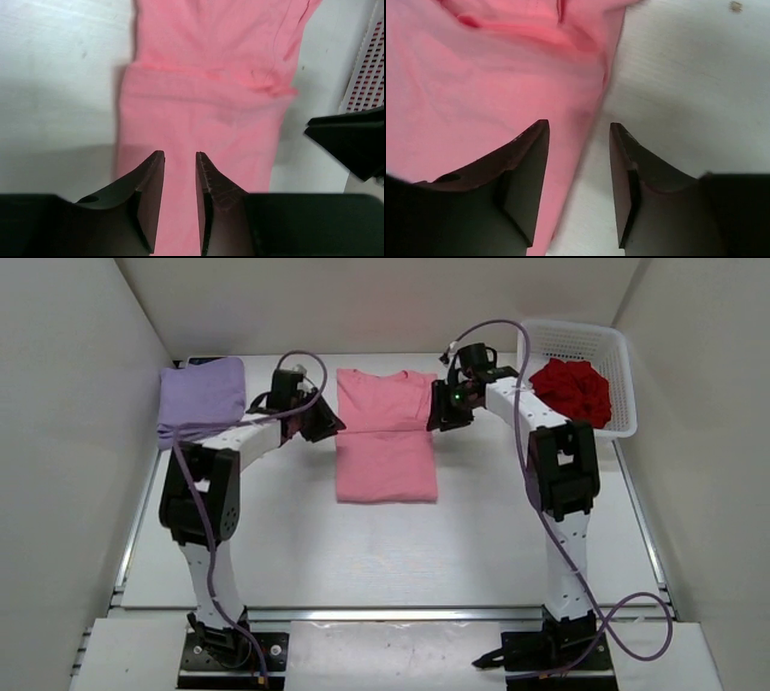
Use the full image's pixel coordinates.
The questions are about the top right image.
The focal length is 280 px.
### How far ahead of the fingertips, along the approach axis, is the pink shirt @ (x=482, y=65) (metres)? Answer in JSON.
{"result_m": 0.075}

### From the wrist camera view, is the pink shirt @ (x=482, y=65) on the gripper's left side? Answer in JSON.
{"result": true}

